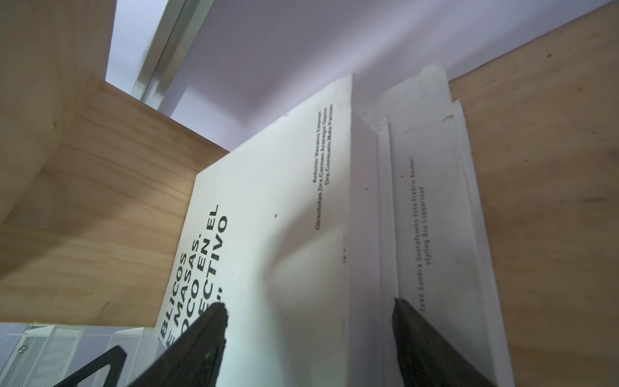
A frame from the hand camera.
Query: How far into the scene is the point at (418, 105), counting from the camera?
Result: 0.132m.
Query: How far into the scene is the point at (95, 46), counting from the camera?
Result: 0.170m.
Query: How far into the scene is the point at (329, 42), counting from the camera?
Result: 0.254m.
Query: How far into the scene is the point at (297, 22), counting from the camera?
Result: 0.242m.
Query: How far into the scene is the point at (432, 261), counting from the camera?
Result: 0.101m.
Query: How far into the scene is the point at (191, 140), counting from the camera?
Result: 0.268m.
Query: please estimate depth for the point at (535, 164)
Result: 0.112m.
